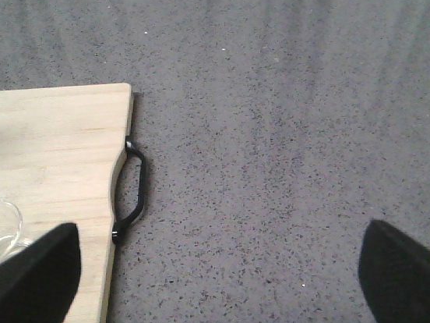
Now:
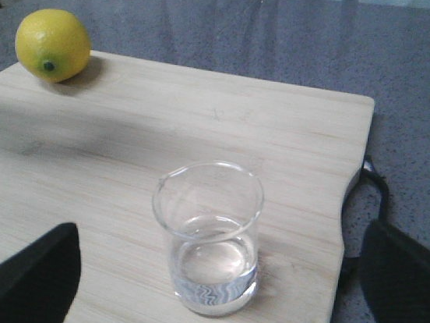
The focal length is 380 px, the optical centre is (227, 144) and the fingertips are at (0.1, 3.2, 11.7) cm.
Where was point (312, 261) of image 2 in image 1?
[91, 235]
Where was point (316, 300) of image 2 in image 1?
[96, 261]
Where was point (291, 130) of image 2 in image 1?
[65, 133]
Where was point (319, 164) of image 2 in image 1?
[91, 156]
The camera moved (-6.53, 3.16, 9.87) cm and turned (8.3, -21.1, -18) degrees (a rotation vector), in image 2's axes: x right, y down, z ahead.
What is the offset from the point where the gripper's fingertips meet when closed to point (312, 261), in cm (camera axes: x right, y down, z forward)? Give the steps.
In image 1: (91, 235)
Lens distortion: small
Without the rotation = (91, 235) rotated by (-8.3, 21.1, 18) degrees = (203, 262)
Shift in x = 203 - 312 = -109 px
Pixels from centre = 203 - 227 = -24 px
Depth = (focal length * move right - pixels from centre * move ahead) / shift = (380 * (-6.53) - (-24) * 9.87) / (-109) = (-2481.4 - (-236.88)) / (-109) = -2244.52 / (-109) = 20.6 cm
Right of the camera = (x - centre x) * depth / focal length = (312 - 227) * 20.6 / 380 = 4.6 cm
Down from the camera = (y - centre y) * depth / focal length = (261 - 144) * 20.6 / 380 = 6.3 cm
From the fingertips = (right, down, depth) - fingertips = (4.6, 6.3, 20.6) - (0.1, 3.2, 11.7) = (4.5, 3.1, 8.9) cm
If I closed now, would that point be between the fingertips? no
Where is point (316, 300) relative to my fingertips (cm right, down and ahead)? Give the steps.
In image 1: (96, 261)
Lens distortion: small
Without the rotation = (96, 261) rotated by (-8.3, 21.1, 18) degrees = (199, 288)
Shift in x = 199 - 316 = -117 px
Pixels from centre = 199 - 227 = -28 px
Depth = (focal length * move right - pixels from centre * move ahead) / shift = (380 * (-6.53) - (-28) * 9.87) / (-117) = (-2481.4 - (-276.36)) / (-117) = -2205.04 / (-117) = 18.8 cm
Right of the camera = (x - centre x) * depth / focal length = (316 - 227) * 18.8 / 380 = 4.4 cm
Down from the camera = (y - centre y) * depth / focal length = (300 - 144) * 18.8 / 380 = 7.7 cm
From the fingertips = (right, down, depth) - fingertips = (4.4, 7.7, 18.8) - (0.1, 3.2, 11.7) = (4.3, 4.5, 7.1) cm
If I closed now, would that point be between the fingertips? no
